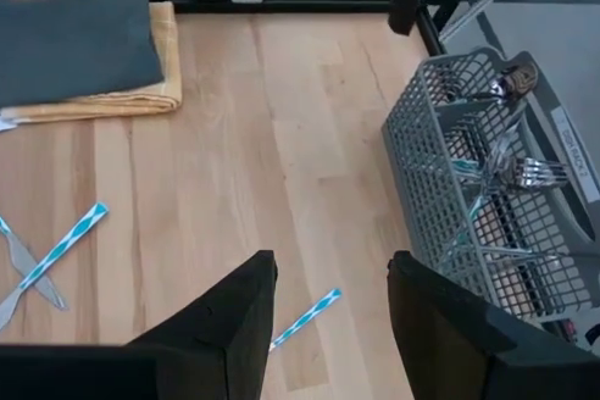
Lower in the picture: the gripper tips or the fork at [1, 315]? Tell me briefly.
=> The fork at [1, 315] is lower in the picture.
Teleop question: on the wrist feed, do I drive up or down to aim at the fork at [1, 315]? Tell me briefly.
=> Direction: down.
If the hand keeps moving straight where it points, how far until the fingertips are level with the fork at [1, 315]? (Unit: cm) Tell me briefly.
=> About 23.9 cm.
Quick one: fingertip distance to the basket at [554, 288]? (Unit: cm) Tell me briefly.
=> Approximately 41.0 cm.
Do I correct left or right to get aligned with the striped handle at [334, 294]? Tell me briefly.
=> Right, I think.
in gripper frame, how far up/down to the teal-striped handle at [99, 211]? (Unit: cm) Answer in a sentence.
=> It's 12.2 cm down.
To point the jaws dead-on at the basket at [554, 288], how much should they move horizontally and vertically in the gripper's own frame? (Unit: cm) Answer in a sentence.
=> Move 26.4 cm right and 17.9 cm down.
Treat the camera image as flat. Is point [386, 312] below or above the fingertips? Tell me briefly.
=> In the camera image, point [386, 312] is below the fingertips.
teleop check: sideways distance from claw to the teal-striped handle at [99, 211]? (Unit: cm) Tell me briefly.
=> 24.2 cm left or so.
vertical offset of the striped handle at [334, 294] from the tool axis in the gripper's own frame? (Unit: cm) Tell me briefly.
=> Just 22.0 cm down.
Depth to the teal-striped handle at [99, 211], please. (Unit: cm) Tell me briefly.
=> Depth: 46.3 cm.
